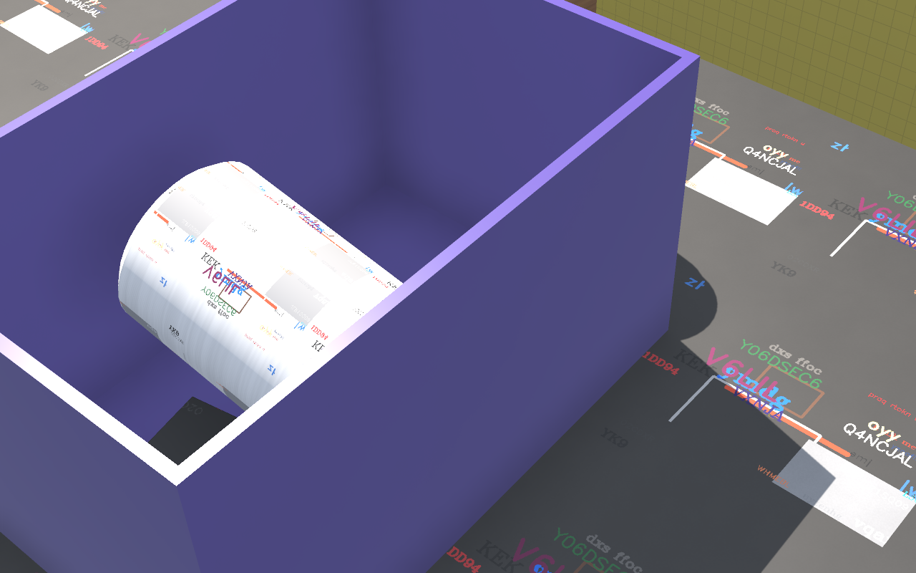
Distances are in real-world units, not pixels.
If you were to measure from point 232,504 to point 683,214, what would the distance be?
0.393 m

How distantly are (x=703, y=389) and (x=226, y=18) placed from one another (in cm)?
29.4

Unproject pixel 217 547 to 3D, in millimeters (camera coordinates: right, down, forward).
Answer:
(-81, 88, 450)

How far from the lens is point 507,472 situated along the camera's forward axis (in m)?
0.613

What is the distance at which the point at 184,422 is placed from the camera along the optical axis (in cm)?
61.5

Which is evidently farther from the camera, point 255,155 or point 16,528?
point 255,155

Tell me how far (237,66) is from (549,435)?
0.231m

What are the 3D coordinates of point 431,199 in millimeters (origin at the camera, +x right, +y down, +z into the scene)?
(-15, -50, 761)

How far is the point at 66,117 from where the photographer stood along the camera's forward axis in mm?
572

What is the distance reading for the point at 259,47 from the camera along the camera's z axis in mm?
647

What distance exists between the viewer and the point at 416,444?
530 millimetres

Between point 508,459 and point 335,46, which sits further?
point 335,46

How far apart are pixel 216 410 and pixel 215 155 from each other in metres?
0.128

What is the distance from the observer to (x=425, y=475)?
1.799ft

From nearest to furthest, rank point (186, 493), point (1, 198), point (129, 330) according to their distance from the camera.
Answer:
point (186, 493) → point (1, 198) → point (129, 330)

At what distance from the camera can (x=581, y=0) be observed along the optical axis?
34.54 inches

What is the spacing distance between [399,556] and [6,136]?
9.46 inches

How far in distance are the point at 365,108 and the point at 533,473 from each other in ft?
0.759

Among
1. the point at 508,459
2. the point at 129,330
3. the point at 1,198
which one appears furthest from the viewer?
the point at 129,330

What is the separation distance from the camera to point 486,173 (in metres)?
0.714

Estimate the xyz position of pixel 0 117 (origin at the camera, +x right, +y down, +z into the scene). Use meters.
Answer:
(-0.292, -0.108, 0.848)

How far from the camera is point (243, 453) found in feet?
1.434
